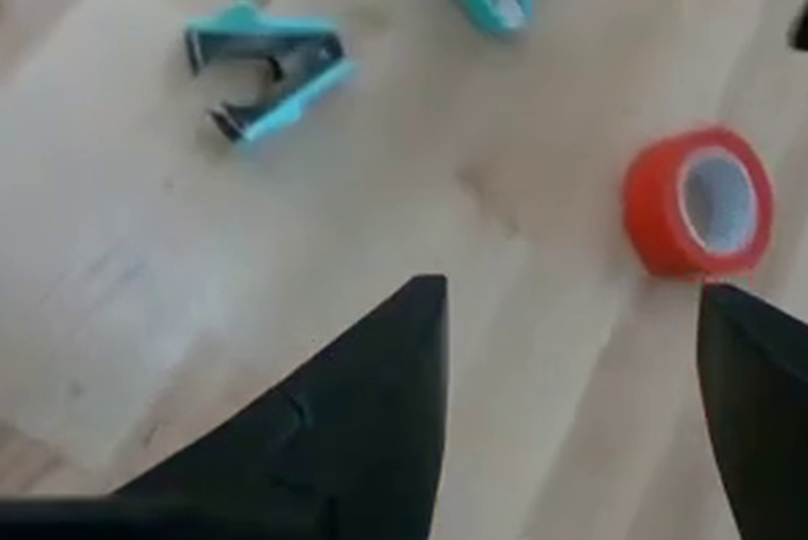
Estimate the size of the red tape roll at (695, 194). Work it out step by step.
Actual size ≈ 6.1 cm
Opposite edges: (699, 131), (699, 275)
Size in the image = 275 - 131 = 144 px
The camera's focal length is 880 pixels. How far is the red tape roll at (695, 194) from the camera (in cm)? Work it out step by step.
Depth = focal length * actual size / size in the image = 880 * 6.1 / 144 = 37.3 cm
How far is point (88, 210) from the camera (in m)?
0.266
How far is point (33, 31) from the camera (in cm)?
26.8
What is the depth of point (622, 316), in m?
0.360
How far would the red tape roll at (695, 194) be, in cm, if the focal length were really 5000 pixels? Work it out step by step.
Depth = focal length * actual size / size in the image = 5000 * 6.1 / 144 = 211.8 cm
